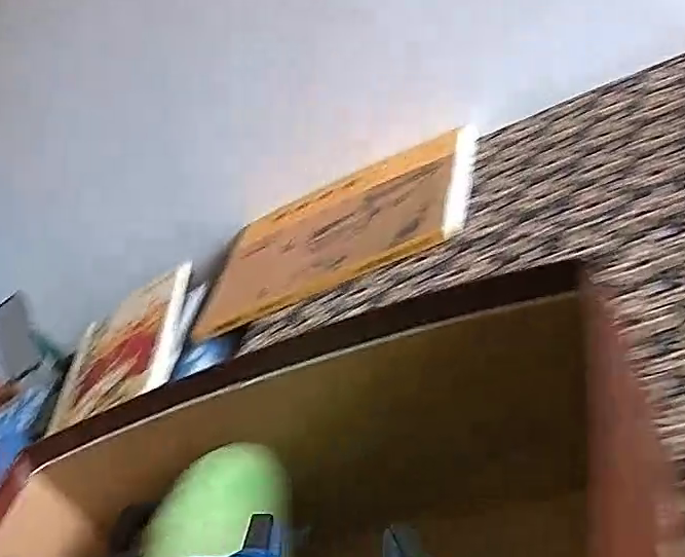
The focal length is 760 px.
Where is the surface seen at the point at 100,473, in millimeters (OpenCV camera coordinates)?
(-127, 100, 378)

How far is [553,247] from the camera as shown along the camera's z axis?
0.47 m

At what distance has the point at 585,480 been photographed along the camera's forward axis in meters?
0.30

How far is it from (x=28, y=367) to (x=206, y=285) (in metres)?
0.21

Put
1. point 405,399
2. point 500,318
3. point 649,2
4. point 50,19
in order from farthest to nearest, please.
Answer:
point 50,19
point 649,2
point 405,399
point 500,318

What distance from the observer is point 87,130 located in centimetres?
76.5

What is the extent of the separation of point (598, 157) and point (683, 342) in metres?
0.23

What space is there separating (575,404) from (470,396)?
0.137ft

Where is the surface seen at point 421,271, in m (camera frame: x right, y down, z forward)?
(0.056, -0.005, 0.542)

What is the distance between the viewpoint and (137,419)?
0.36m

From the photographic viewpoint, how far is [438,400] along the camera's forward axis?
11.95 inches

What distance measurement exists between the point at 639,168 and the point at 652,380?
8.19 inches

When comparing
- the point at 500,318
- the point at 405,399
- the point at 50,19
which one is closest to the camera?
the point at 500,318

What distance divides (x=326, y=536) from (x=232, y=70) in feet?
1.58

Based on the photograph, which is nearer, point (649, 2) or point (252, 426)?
point (252, 426)

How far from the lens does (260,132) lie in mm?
732

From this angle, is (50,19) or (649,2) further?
(50,19)

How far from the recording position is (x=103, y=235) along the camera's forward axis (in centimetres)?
83.6

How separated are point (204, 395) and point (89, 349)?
17.62 inches

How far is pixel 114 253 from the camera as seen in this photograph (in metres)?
0.85

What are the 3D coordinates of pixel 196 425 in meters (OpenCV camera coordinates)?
(-0.068, 0.068, 0.349)

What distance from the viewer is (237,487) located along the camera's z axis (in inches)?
12.46

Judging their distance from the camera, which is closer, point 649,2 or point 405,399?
point 405,399
